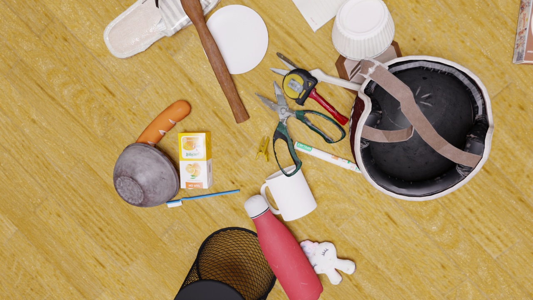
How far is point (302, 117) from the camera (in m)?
0.751
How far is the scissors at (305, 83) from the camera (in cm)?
75.1
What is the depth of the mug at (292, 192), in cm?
77.9
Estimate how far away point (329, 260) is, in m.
0.779
